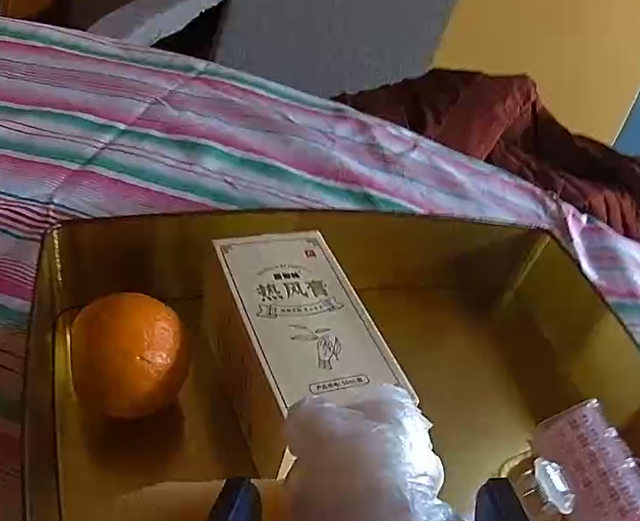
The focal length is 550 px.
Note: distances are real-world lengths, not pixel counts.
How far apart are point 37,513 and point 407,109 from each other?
0.532 m

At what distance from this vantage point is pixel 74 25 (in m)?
1.200

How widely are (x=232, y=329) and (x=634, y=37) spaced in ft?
3.213

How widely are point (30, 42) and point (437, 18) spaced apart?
0.667 m

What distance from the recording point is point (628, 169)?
0.577m

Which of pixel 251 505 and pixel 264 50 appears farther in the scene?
pixel 264 50

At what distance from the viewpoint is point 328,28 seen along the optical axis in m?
0.913

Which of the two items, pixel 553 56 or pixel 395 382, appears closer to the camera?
pixel 395 382

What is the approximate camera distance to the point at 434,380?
26.5 cm

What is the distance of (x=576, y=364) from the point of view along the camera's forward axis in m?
0.281

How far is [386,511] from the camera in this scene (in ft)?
0.330

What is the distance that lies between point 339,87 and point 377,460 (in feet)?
3.034

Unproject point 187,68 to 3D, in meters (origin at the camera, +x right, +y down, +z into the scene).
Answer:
(-0.123, -0.180, 0.477)

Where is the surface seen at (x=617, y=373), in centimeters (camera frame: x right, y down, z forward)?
(15.7, 5.6, 25.6)

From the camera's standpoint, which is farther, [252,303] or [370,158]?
[370,158]

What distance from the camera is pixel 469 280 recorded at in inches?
12.69

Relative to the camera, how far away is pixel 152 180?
336mm

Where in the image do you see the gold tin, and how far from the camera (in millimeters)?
[617, 390], 255 millimeters
